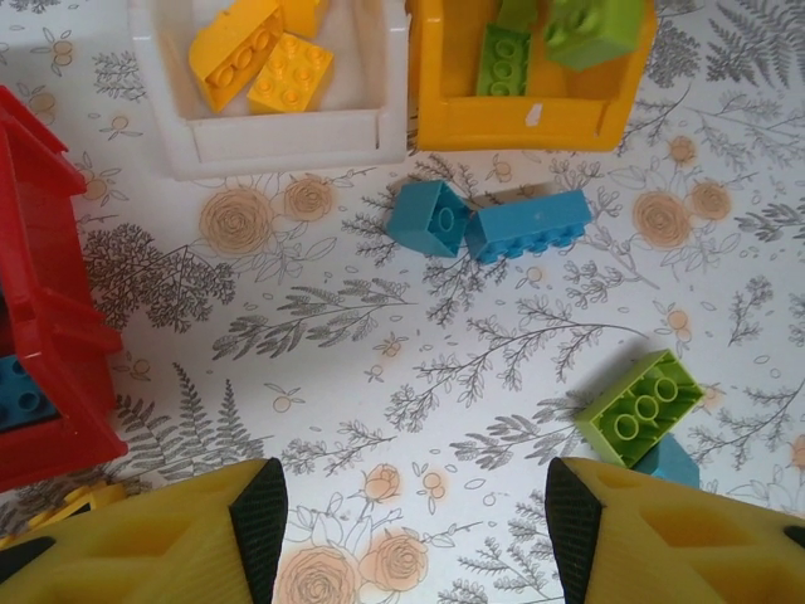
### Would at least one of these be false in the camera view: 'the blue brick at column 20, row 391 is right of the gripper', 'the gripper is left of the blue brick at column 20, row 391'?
yes

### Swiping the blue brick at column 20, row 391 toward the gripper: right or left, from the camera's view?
right

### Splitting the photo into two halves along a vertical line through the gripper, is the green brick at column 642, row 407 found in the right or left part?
right

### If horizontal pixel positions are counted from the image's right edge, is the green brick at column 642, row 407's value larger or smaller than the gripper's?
smaller

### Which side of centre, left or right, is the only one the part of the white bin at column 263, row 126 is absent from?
right

